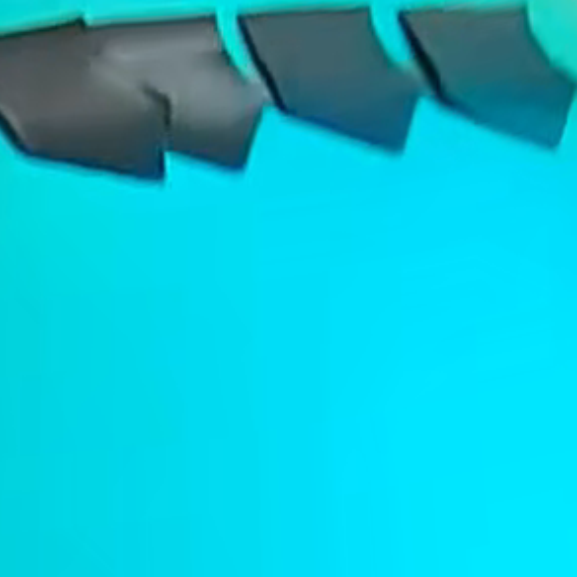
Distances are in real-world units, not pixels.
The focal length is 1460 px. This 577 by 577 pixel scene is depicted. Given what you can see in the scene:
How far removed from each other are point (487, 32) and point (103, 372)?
288 mm

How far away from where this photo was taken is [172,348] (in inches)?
27.74

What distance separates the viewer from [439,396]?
0.756m

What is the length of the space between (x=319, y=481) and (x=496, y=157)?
18.9cm

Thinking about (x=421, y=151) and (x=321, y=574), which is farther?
(x=321, y=574)

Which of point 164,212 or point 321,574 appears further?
point 321,574

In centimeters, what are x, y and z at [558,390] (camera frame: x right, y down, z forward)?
(14.1, 5.3, 76.9)

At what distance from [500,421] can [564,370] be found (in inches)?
1.66

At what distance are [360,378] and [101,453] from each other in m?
0.136

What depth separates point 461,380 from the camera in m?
0.757

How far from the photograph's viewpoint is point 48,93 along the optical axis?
74.1 centimetres

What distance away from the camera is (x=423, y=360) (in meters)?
0.746

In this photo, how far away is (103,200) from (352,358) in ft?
0.524

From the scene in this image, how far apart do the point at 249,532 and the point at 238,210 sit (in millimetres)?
189

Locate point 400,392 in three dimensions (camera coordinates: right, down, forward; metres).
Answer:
(0.057, 0.053, 0.750)

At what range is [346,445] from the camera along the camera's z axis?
2.471 ft

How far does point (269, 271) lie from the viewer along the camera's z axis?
69.2 centimetres

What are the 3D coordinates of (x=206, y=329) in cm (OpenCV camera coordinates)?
(-3.9, 2.0, 70.3)

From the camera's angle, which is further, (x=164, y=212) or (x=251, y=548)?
(x=251, y=548)

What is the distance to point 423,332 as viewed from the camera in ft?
2.431

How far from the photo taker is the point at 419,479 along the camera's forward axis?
2.525 ft
